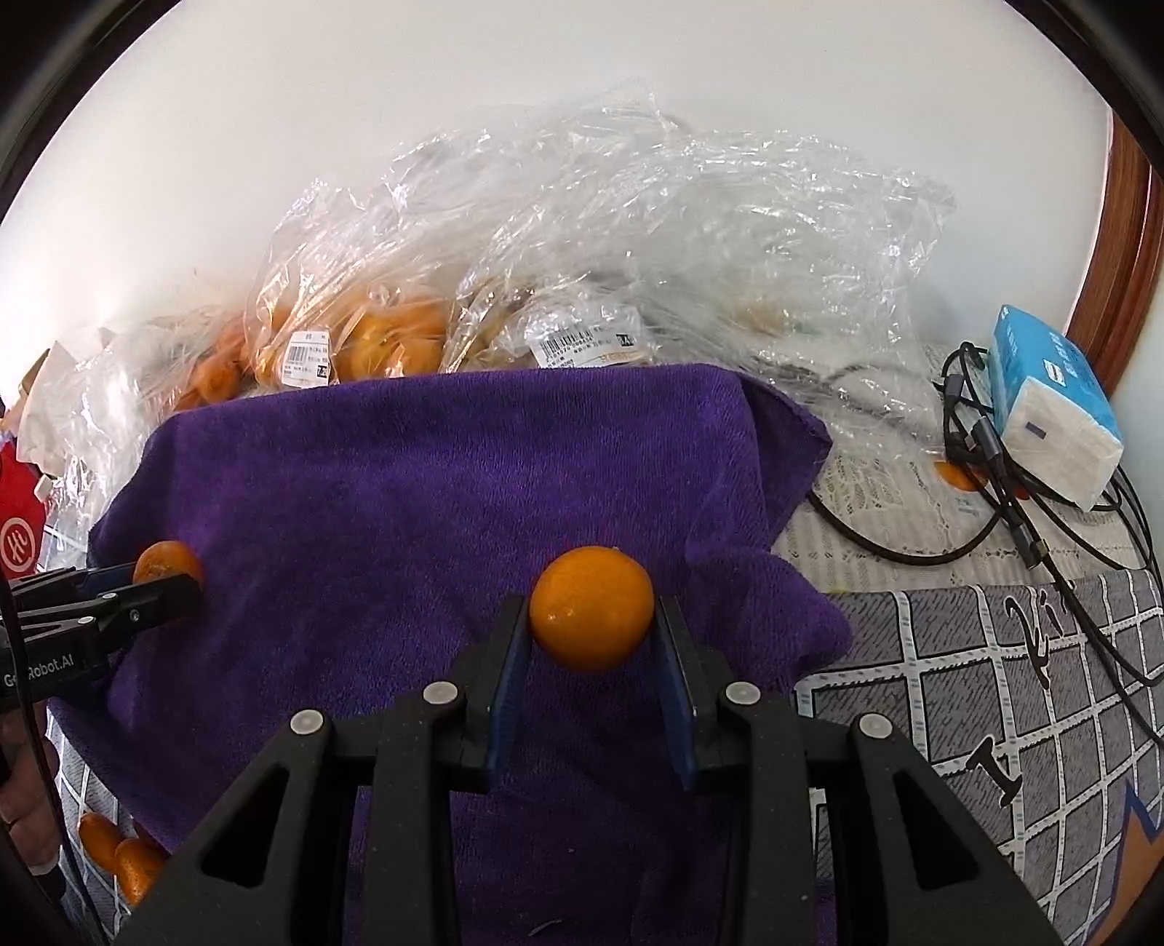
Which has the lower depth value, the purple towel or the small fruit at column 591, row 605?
The small fruit.
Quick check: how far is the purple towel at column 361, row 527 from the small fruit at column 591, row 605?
Approx. 0.119 meters.
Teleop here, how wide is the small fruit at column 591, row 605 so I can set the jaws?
Approx. 0.029 meters.
